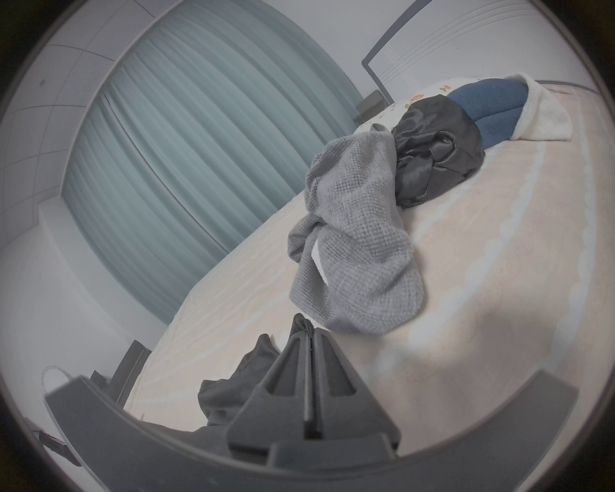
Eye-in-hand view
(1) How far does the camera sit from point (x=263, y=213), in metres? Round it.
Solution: Approximately 1.33 metres.
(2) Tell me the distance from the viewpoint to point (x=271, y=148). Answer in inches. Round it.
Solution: 45 inches or so.
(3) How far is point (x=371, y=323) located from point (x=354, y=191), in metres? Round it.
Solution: Looks like 0.10 metres.
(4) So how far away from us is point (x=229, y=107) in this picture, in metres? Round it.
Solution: Somewhere near 0.98 metres.
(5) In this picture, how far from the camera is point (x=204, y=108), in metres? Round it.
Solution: About 0.93 metres from the camera.
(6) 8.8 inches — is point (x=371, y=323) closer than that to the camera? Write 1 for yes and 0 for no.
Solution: 1
